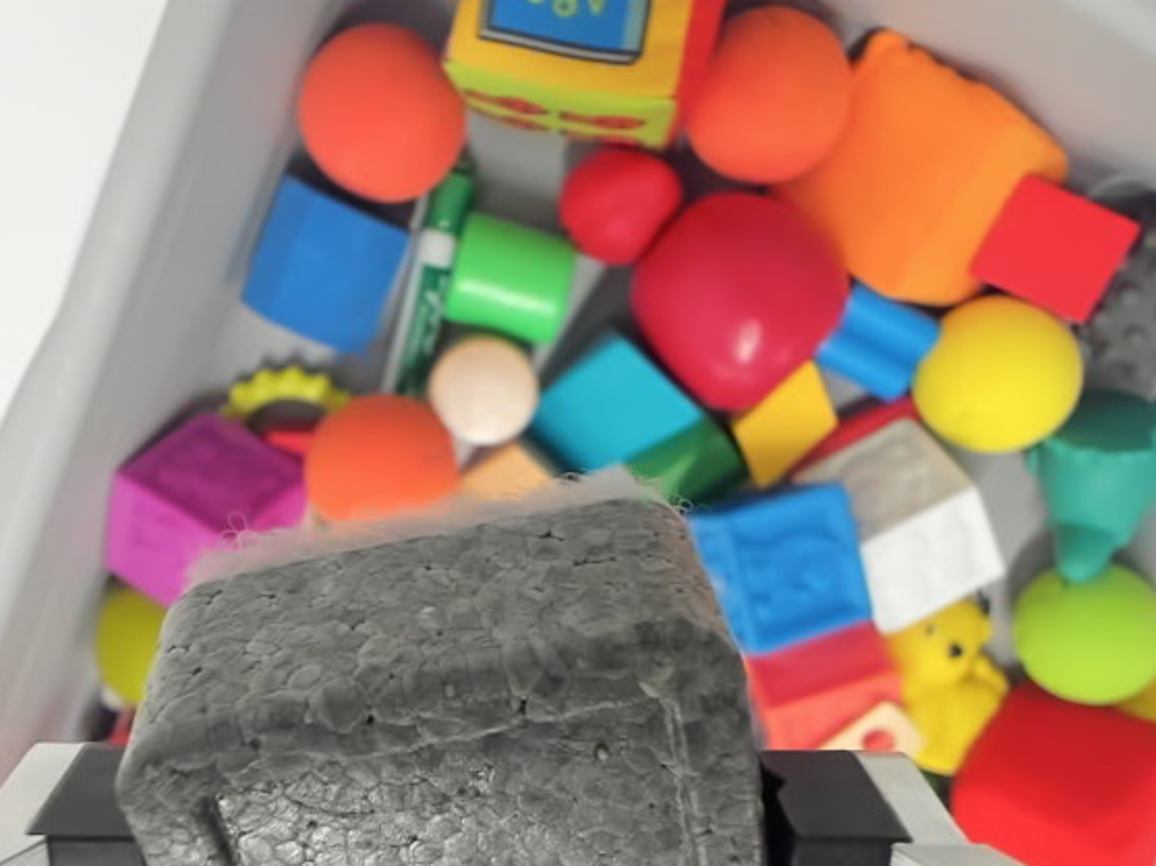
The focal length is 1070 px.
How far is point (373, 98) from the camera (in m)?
0.368
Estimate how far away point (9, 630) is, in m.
0.374
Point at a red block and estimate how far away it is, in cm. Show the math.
Location: (1055, 247)
Edge pixels: (996, 220), (1111, 278)
Apparent span = √((1111 - 996)² + (278 - 220)²) = 129 px
Real span ≈ 4.7 cm
Depth = focal length · real span / apparent span = 1070 · 4.7 / 129 = 39.0 cm
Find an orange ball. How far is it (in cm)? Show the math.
Location: (380, 104)
Edge pixels: (321, 52), (444, 175)
Apparent span = √((444 - 321)² + (175 - 52)²) = 174 px
Real span ≈ 5.8 cm
Depth = focal length · real span / apparent span = 1070 · 5.8 / 174 = 35.7 cm
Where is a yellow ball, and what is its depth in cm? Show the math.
Location: (995, 388)
Edge pixels: (966, 449), (1035, 310)
Apparent span = √((1035 - 966)² + (449 - 310)²) = 155 px
Real span ≈ 5.8 cm
Depth = focal length · real span / apparent span = 1070 · 5.8 / 155 = 40.0 cm
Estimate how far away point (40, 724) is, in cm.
44.6
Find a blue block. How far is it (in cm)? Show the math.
Location: (328, 257)
Edge pixels: (260, 242), (391, 293)
Apparent span = √((391 - 260)² + (293 - 242)²) = 141 px
Real span ≈ 5.1 cm
Depth = focal length · real span / apparent span = 1070 · 5.1 / 141 = 38.7 cm
